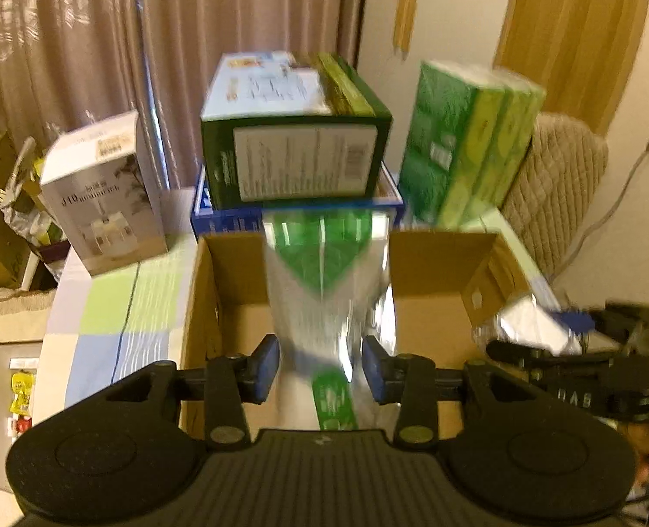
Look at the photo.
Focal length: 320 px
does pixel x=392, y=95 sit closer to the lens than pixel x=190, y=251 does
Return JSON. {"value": false}
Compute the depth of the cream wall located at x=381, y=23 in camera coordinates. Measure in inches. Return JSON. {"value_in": 32.3}
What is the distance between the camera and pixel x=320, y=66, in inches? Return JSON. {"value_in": 15.9}
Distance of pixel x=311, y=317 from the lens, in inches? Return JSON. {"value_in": 5.6}
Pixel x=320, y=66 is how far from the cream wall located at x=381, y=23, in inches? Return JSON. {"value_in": 26.4}
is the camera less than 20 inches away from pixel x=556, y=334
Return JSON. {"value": true}
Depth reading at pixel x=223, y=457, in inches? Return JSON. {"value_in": 2.0}
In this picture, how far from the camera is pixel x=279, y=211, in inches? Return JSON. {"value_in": 15.0}
